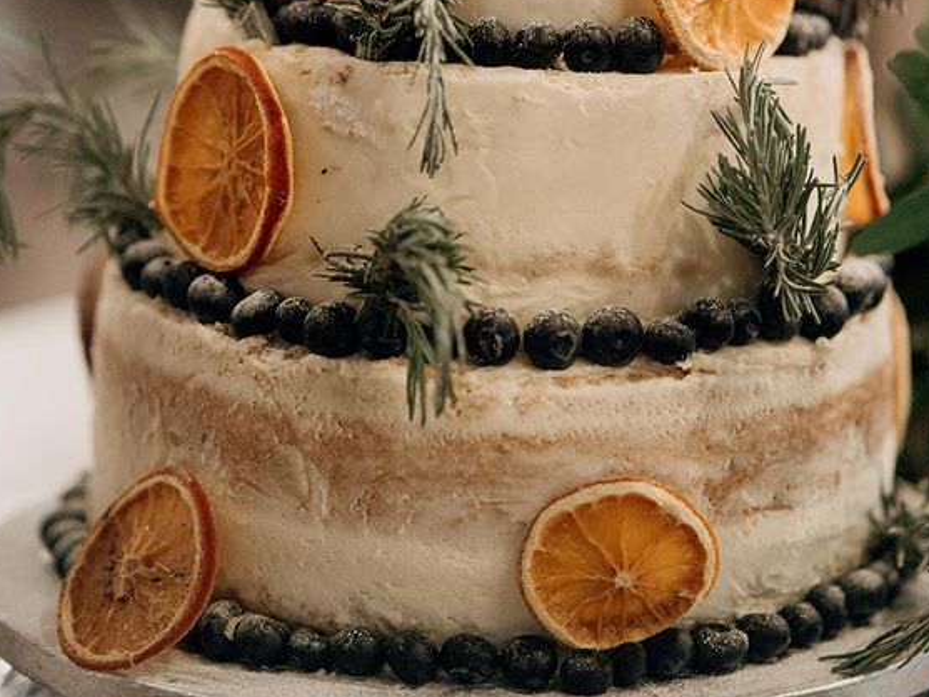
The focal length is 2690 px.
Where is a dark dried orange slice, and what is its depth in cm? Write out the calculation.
Location: (139, 574)
Endpoints: (85, 667), (194, 477)
Size in pixels = √((194 − 85)² + (667 − 477)²) = 219 px
True size ≈ 6.8 cm
Depth = focal length × true size / size in pixels = 2690 × 6.8 / 219 = 83.5 cm
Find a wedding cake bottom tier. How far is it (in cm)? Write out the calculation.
Location: (489, 461)
Endpoints: (95, 454), (889, 467)
Size in pixels = √((889 − 95)² + (467 − 454)²) = 794 px
True size ≈ 24.5 cm
Depth = focal length × true size / size in pixels = 2690 × 24.5 / 794 = 83.0 cm
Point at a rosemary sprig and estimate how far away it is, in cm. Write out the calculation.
Location: (774, 194)
Endpoints: (744, 57), (811, 314)
Size in pixels = √((811 − 744)² + (314 − 57)²) = 266 px
True size ≈ 8.1 cm
Depth = focal length × true size / size in pixels = 2690 × 8.1 / 266 = 81.9 cm
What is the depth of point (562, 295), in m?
0.825
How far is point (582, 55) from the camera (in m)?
0.824
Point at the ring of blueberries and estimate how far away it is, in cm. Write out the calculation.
Location: (521, 652)
Endpoints: (54, 566), (868, 619)
Size in pixels = √((868 − 54)² + (619 − 566)²) = 816 px
True size ≈ 25.0 cm
Depth = focal length × true size / size in pixels = 2690 × 25.0 / 816 = 82.4 cm
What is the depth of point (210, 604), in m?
0.841
